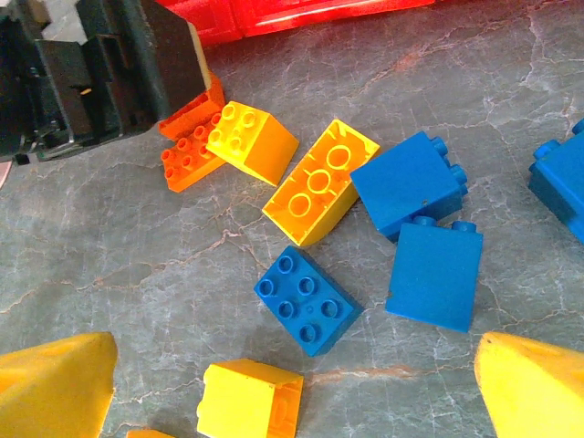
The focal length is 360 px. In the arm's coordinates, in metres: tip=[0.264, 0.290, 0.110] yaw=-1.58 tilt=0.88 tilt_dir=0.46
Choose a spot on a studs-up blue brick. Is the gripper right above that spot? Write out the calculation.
Studs-up blue brick: at (303, 297)
Going straight down, the gripper lands at: (388, 339)
Offset right in the image ≈ -0.036 m
Offset up in the image ≈ 0.020 m
Image right, in the arm's axes = (cos(yaw), sin(yaw)) = (cos(-1.58), sin(-1.58)) = (-0.009, -1.000)
Image up, in the arm's axes = (-sin(yaw), cos(yaw)) = (1.000, -0.009)
Move = offset right · image right + offset up · image up = -0.036 · (-0.009, -1.000) + 0.020 · (1.000, -0.009) = (0.020, 0.036) m
Goal = tip + move = (0.264, 0.290) + (0.020, 0.036) = (0.284, 0.326) m
Distance to move = √(0.020² + 0.036²) = 0.041 m
Lined up (within 0.02 m)? 0.041 ≥ 0.02, so no
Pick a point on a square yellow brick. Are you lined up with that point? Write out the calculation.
Square yellow brick: at (250, 401)
Going straight down, the gripper lands at: (388, 339)
Offset right in the image ≈ -0.057 m
Offset up in the image ≈ -0.028 m
Image right, in the arm's axes = (cos(yaw), sin(yaw)) = (cos(-1.58), sin(-1.58)) = (-0.009, -1.000)
Image up, in the arm's axes = (-sin(yaw), cos(yaw)) = (1.000, -0.009)
Move = offset right · image right + offset up · image up = -0.057 · (-0.009, -1.000) + (-0.028) · (1.000, -0.009) = (-0.027, 0.057) m
Goal = tip + move = (0.264, 0.290) + (-0.027, 0.057) = (0.237, 0.347) m
Distance to move = √((-0.027)² + 0.057²) = 0.063 m
Lined up (within 0.02 m)? 0.063 ≥ 0.02, so no
